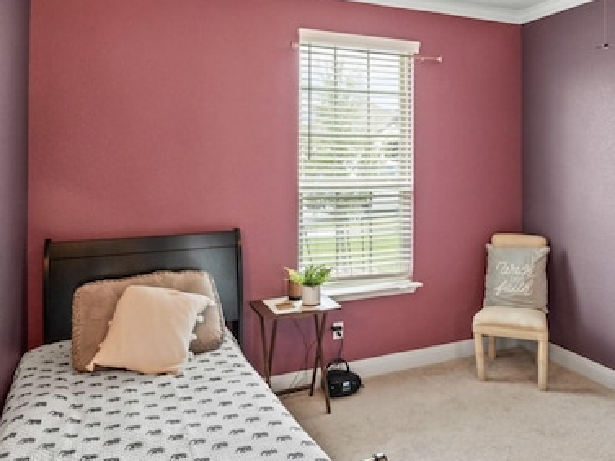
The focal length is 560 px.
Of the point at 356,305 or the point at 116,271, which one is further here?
the point at 356,305

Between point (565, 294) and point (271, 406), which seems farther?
point (565, 294)

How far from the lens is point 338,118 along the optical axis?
3716 millimetres

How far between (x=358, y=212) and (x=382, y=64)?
1.05 m

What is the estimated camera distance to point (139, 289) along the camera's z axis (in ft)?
9.62

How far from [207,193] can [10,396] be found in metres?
1.42

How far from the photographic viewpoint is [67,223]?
128 inches

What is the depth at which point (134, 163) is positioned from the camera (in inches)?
130

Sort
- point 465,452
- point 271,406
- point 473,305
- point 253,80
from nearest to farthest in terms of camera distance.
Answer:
1. point 271,406
2. point 465,452
3. point 253,80
4. point 473,305

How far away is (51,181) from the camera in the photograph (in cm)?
320

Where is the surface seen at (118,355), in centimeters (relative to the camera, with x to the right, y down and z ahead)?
(-83, 55, 272)

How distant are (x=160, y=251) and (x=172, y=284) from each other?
0.30 m

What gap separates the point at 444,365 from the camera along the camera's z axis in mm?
4078

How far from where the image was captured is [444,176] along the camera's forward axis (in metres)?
4.02

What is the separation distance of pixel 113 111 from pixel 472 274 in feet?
8.91

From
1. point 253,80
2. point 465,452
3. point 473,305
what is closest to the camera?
point 465,452

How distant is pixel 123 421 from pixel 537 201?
318 centimetres

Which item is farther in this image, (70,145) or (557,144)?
(557,144)

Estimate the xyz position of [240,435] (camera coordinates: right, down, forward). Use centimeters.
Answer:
(-22, 70, 207)

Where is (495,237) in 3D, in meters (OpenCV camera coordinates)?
(1.43, 0.05, 4.11)

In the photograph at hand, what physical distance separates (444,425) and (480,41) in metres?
2.72

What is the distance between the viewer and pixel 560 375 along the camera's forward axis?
3.82m

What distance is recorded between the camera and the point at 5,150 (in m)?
2.66
